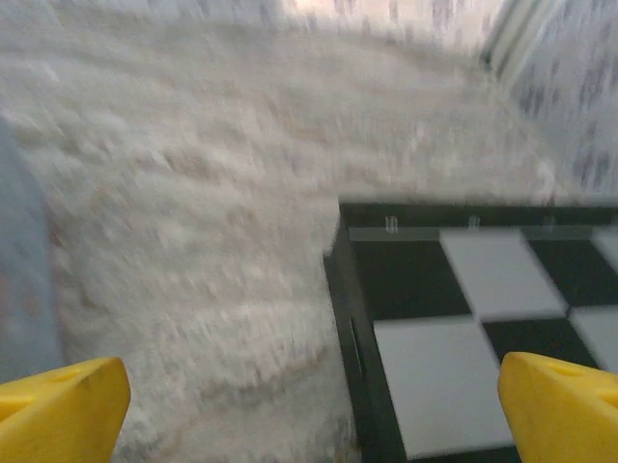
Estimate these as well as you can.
How much extra distance from the camera does point (443, 18) have compared with point (4, 244)?
A: 6.5 inches
B: 10.5 inches
=> B: 10.5 inches
Give me the range from the camera to point (330, 273).
A: 7.0 inches
B: 13.0 inches
C: 3.7 inches
=> A: 7.0 inches
What is the depth value of point (306, 362)?
A: 13.1 inches
B: 19.0 inches
C: 9.0 inches
D: 6.2 inches
=> D: 6.2 inches
Please identify which of point (226, 239) and point (320, 98) is nearest the camera.
A: point (320, 98)
B: point (226, 239)
=> B: point (226, 239)
